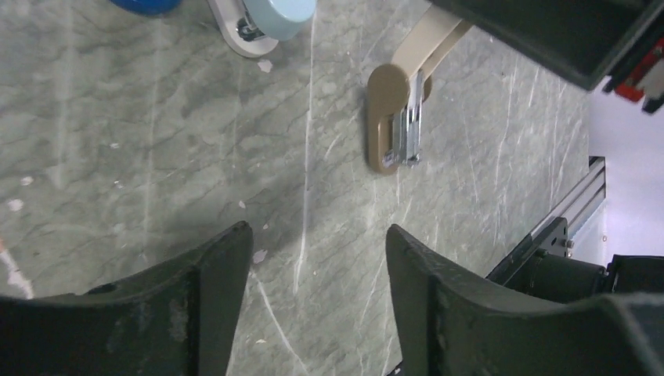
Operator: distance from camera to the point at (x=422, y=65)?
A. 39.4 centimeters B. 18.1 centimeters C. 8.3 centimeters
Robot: B.
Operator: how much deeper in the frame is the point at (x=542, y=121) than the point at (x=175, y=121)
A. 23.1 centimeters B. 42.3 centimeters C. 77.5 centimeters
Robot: A.
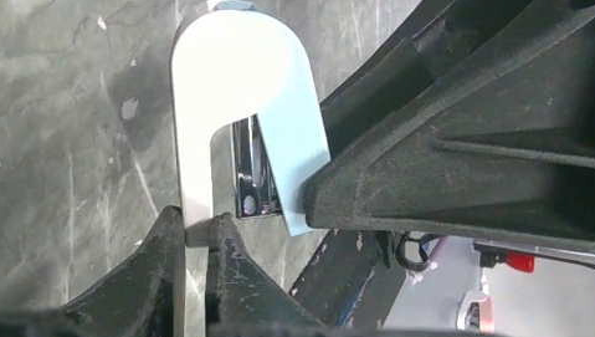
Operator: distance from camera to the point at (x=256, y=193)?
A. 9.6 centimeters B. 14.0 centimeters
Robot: B.
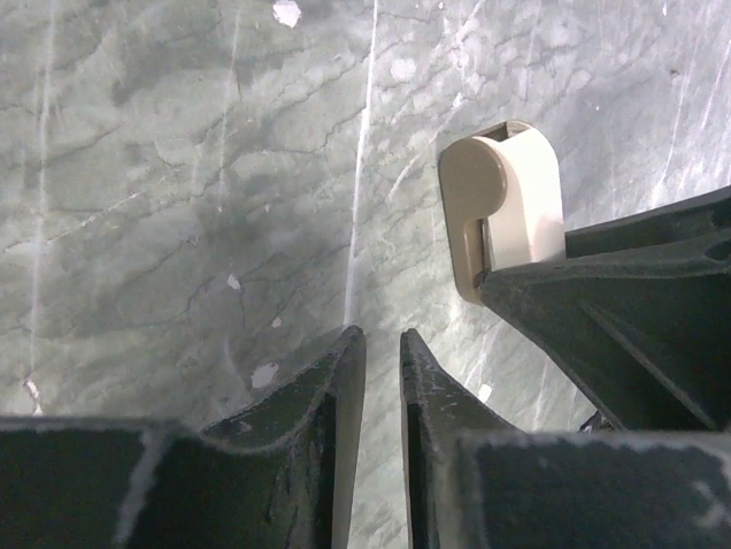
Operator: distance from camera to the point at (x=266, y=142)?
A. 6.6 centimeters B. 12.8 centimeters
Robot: B.
